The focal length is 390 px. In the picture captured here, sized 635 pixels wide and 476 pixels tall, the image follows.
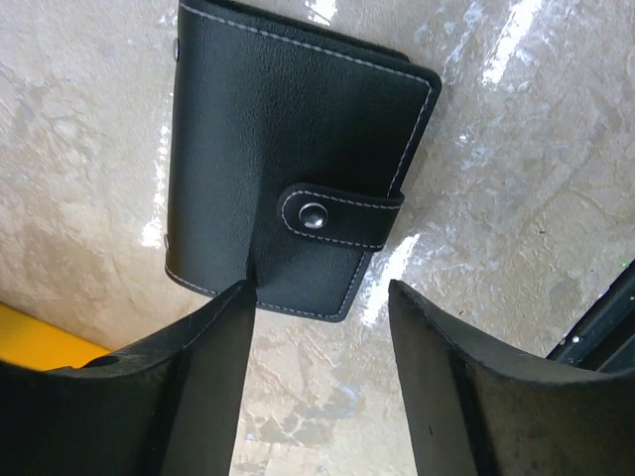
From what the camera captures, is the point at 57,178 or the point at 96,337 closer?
the point at 57,178

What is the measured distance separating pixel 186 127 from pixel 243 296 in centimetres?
5.7

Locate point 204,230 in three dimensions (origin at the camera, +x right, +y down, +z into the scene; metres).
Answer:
(-0.044, -0.005, 0.142)

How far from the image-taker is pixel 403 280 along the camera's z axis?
0.551 ft

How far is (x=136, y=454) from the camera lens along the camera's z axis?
0.062 m

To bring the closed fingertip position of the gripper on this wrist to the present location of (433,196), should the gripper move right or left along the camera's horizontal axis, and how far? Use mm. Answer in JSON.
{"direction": "right", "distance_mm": 42}

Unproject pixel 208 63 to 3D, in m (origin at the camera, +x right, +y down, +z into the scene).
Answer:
(-0.033, -0.051, 0.111)

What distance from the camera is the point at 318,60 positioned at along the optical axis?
0.352 ft

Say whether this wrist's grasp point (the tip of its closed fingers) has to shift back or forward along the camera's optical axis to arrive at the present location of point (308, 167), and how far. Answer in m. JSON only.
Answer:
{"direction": "back", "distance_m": 0.026}

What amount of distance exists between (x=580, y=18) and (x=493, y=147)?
0.137 feet

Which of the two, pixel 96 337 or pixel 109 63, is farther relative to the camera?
pixel 96 337

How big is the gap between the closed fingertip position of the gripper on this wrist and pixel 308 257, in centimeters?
1.5

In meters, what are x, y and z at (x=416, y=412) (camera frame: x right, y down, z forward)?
(0.026, 0.048, 0.111)

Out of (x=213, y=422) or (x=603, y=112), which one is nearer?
(x=213, y=422)

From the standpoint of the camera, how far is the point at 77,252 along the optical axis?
0.592ft

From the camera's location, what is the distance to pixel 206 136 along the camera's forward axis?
123 mm

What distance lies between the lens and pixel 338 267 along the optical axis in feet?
0.479

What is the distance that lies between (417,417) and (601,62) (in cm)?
11.9

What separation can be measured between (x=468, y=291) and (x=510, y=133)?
0.068 meters

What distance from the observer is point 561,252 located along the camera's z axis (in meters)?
0.152

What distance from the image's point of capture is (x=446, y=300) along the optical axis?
0.562 ft

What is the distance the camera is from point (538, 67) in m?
0.119

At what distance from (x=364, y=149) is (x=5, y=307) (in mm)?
209

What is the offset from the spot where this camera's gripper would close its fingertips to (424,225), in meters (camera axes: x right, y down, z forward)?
(0.040, -0.025, 0.003)

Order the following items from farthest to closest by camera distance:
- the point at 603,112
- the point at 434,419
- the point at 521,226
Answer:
1. the point at 521,226
2. the point at 603,112
3. the point at 434,419

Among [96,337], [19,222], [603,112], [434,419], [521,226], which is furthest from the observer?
[96,337]

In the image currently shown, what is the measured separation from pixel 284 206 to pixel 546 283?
4.46 inches
